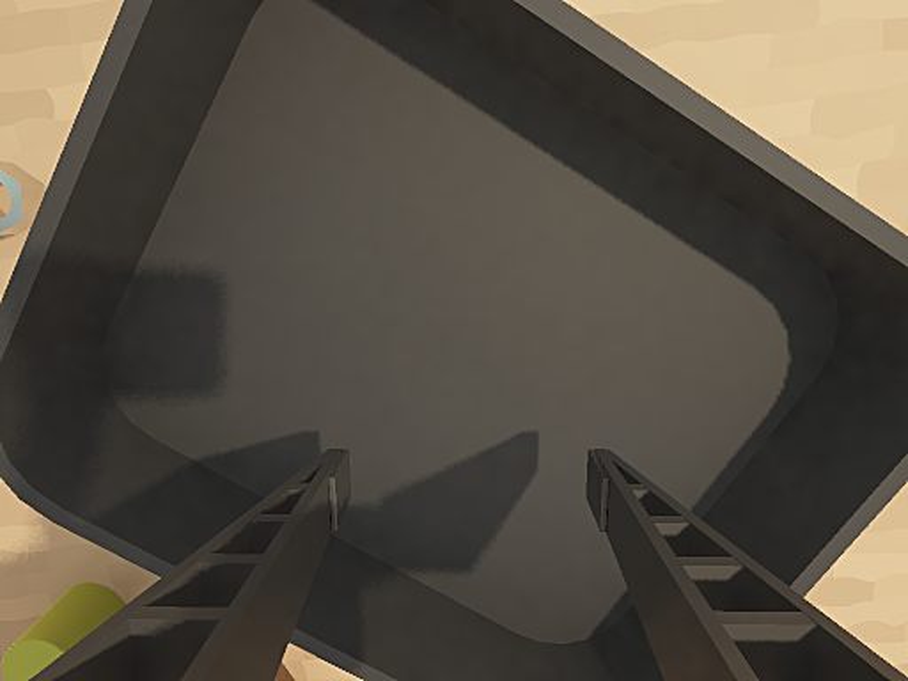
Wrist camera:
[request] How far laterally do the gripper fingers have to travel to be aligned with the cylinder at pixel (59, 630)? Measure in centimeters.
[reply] left: 13.8 centimeters
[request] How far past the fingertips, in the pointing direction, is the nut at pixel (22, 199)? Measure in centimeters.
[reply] about 2.7 centimeters
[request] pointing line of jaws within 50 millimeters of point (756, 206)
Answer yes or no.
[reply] no
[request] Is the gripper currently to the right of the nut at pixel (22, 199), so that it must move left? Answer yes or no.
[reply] yes
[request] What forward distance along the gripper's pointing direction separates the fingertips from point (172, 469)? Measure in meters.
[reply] about 0.027 meters
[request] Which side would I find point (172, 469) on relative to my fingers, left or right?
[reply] left
